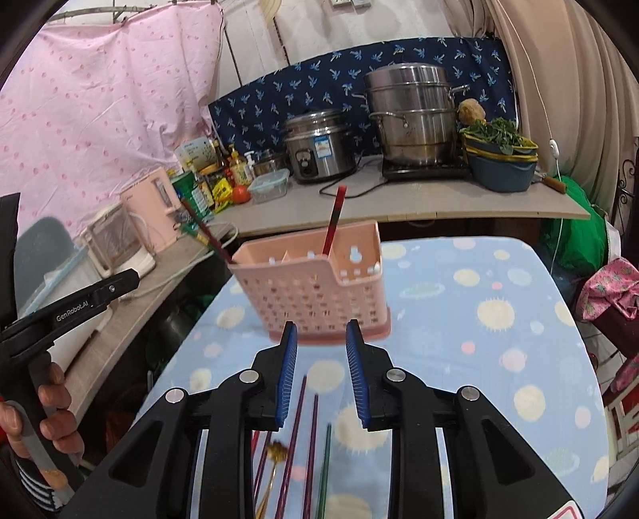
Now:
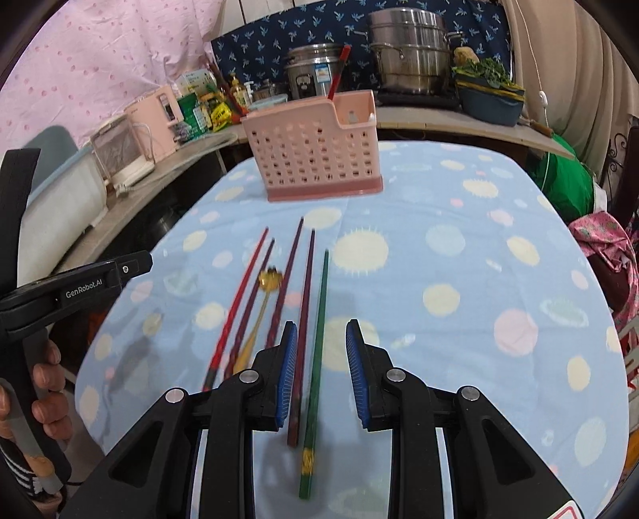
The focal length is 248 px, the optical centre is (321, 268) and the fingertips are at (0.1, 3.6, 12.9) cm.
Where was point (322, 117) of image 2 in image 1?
[319, 273]
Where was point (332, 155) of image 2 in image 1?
[333, 308]
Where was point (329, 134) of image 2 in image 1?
[327, 290]
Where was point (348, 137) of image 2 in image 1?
[349, 292]
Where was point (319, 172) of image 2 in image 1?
[320, 322]
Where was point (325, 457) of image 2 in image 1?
out of view
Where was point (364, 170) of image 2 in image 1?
[369, 319]
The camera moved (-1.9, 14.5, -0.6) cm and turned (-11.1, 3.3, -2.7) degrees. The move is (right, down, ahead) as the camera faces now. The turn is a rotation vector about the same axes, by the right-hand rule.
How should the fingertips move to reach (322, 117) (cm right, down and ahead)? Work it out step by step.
Match in image 1: (319, 273)
Lens distortion: too large to triangulate
Estimated depth ~ 27.2 cm
Right of the camera ~ 0.2 cm
Down from the camera ~ -19.1 cm
Offset = (right, down, depth) - fingertips = (0.2, -19.1, 27.2) - (0.1, 3.6, 12.9) = (0.1, -22.7, 14.3) cm
Between the fingers? no
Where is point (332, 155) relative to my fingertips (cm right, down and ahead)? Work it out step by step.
Match in image 1: (333, 308)
Lens distortion: too large to triangulate
Estimated depth ~ 31.2 cm
Right of the camera ~ 1.6 cm
Down from the camera ~ -15.3 cm
Offset = (right, down, depth) - fingertips = (1.6, -15.3, 31.2) - (0.1, 3.6, 12.9) = (1.5, -18.9, 18.3) cm
Between the fingers? no
